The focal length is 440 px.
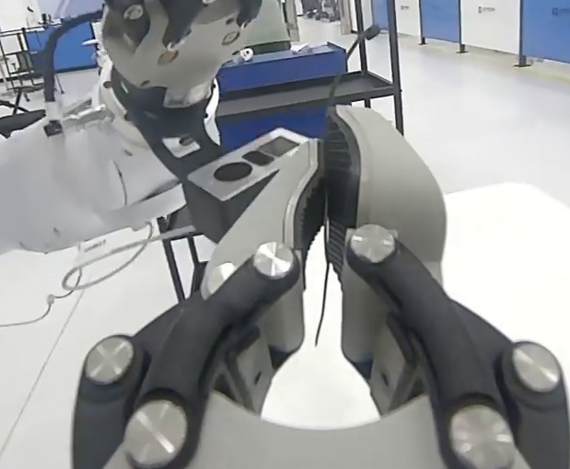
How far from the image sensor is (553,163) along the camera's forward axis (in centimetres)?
226.6

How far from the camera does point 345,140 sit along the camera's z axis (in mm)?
109

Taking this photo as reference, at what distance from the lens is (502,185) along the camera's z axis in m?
0.818

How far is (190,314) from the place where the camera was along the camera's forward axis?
82 mm

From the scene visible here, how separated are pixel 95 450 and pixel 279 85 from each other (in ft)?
5.932

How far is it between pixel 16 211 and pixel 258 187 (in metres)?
0.254

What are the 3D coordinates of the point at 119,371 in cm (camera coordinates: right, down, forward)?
(-2.5, 2.1, 7.6)

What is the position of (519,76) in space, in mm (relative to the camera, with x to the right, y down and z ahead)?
(2249, -1442, 3779)

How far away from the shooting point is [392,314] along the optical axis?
0.275ft

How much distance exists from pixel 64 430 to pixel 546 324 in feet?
4.772

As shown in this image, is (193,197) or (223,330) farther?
(193,197)

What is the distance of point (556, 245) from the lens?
634mm

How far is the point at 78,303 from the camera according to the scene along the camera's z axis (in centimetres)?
205.3

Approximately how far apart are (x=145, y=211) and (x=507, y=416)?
318 mm

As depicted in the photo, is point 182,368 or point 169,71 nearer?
point 182,368

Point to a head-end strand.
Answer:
(326, 234)

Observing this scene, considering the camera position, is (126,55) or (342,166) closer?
(342,166)

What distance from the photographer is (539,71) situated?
12.477 ft
